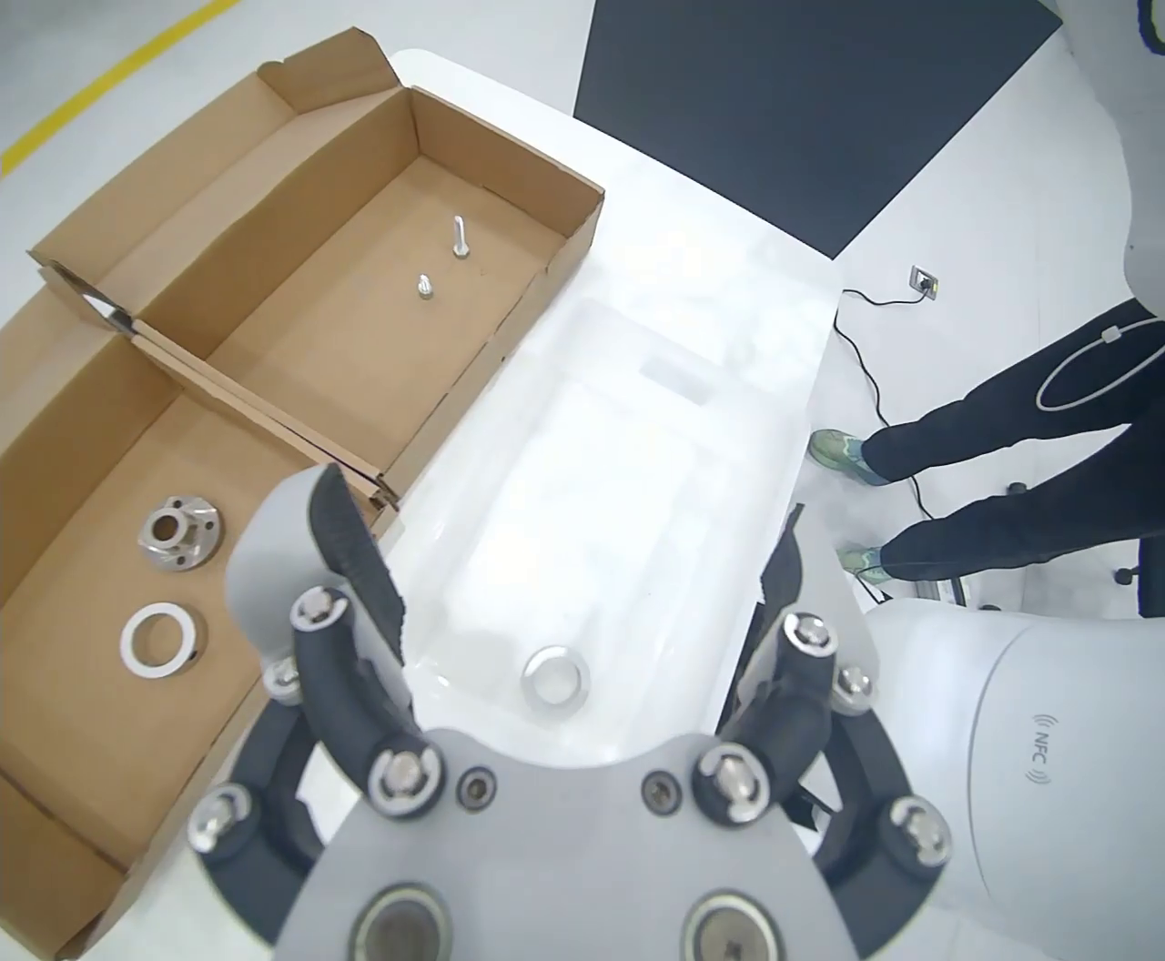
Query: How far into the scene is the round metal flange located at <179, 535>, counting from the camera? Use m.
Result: 0.289 meters.
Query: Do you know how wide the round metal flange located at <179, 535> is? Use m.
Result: 0.054 meters.
